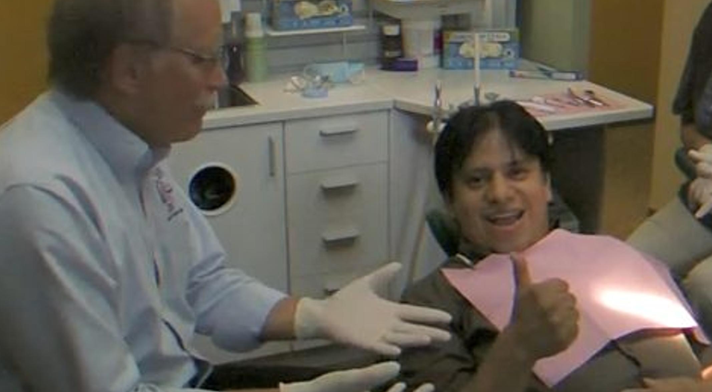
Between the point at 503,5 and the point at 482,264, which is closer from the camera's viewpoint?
the point at 482,264

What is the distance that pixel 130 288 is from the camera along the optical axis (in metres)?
1.27

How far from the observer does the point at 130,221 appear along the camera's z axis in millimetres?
1294

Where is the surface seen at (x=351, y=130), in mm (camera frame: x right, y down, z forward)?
(-9, -149, 2446)

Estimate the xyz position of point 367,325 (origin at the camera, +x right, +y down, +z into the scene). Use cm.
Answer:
(2, 18, 147)

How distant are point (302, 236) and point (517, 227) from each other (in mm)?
1038

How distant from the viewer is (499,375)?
1.27m

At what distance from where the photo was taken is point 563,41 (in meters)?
2.80

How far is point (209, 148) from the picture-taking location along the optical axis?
2328mm

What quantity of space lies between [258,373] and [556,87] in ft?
4.46

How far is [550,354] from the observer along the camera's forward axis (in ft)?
4.15

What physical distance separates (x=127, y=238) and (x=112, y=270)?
0.06 metres

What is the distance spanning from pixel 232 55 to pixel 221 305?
3.94 feet

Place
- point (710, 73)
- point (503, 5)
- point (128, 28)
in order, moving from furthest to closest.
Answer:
point (503, 5) → point (710, 73) → point (128, 28)

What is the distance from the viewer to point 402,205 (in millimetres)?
2567

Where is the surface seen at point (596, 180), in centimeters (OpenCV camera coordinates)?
(60, -4, 267)

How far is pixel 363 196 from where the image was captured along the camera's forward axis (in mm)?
2523

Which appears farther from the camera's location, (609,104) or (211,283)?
(609,104)

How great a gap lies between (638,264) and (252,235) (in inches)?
44.0

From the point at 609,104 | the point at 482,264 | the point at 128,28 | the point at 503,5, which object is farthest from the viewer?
the point at 503,5

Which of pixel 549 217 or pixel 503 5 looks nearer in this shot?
pixel 549 217

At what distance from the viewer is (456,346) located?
56.3 inches

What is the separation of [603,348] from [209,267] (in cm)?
56
